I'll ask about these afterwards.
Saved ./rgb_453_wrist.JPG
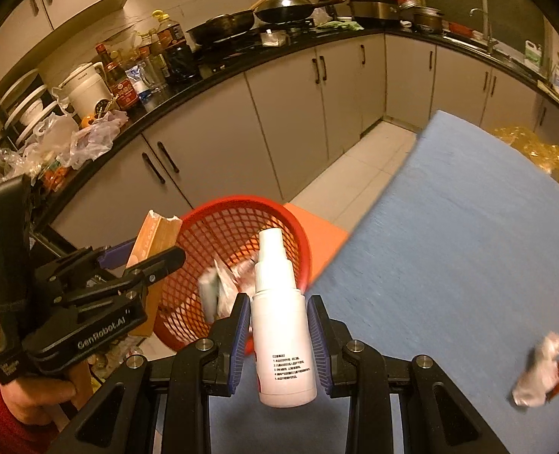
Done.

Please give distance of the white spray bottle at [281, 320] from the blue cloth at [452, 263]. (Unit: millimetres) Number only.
208

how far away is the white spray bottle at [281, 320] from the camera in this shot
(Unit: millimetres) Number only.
103

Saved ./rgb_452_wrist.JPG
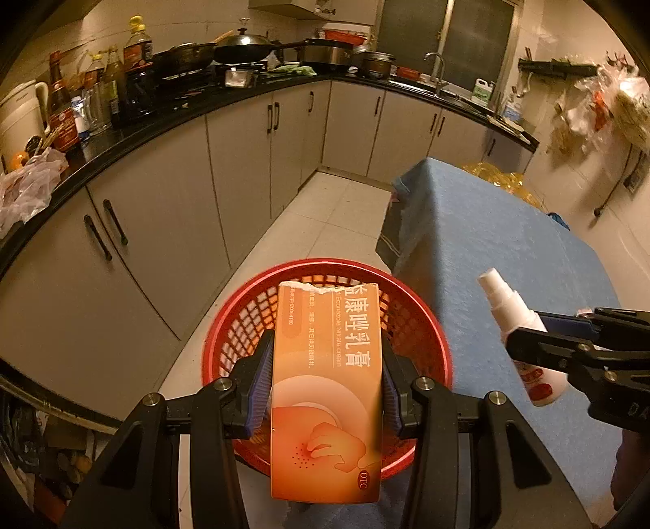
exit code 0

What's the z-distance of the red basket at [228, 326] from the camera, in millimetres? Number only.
203

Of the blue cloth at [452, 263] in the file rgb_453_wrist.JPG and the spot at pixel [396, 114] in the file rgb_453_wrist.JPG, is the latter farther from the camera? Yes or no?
yes

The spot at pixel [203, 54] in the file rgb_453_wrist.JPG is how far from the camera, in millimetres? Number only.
826

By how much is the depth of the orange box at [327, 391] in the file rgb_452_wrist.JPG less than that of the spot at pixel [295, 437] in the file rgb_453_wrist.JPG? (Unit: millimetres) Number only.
43

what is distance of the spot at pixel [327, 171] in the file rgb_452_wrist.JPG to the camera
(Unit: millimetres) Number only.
1844

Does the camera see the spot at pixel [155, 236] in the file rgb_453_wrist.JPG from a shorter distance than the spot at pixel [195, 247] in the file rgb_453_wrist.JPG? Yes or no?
yes

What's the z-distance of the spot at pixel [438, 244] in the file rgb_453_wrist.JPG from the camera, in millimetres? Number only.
213

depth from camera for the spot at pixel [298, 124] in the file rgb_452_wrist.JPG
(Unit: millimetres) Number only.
1164

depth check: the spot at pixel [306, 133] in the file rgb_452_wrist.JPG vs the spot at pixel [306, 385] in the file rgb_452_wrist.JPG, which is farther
spot at pixel [306, 133] in the file rgb_452_wrist.JPG

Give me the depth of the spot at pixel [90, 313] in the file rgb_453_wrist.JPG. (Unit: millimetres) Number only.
88

